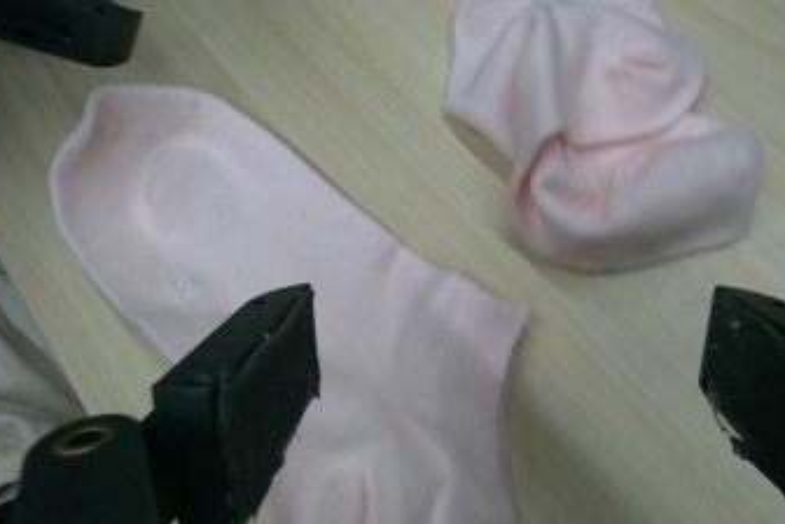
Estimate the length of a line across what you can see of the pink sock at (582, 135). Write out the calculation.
Physical span ≈ 8.0 cm
Edges: (484, 135), (753, 135)
Apparent span = 753 - 484 = 269 px
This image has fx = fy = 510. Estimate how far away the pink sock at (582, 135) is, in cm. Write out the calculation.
Depth = focal length · physical span / apparent span = 510 · 8.0 / 269 = 15.2 cm
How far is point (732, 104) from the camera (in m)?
0.169
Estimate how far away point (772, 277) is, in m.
0.152
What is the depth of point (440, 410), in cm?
15.1
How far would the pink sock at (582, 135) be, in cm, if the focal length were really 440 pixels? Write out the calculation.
Depth = focal length · physical span / apparent span = 440 · 8.0 / 269 = 13.1 cm
